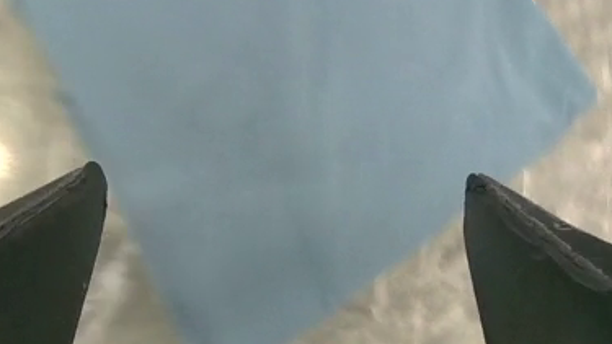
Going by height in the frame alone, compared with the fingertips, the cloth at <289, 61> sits higher.
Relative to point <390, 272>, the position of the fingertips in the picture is higher.
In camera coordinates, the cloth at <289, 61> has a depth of 37 cm.
